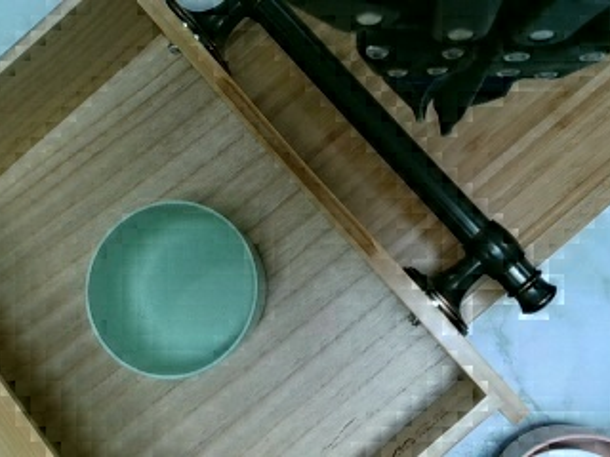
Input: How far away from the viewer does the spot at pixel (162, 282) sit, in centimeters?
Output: 42.4 cm
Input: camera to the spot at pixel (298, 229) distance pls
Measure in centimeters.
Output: 42.4 cm
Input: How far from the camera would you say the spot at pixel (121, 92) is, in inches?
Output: 17.7 in
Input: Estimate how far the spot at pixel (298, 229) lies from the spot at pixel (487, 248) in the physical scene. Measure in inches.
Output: 5.4 in
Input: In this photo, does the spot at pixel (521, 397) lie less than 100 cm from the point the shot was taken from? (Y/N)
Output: Y
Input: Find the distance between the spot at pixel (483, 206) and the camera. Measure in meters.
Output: 0.420 m
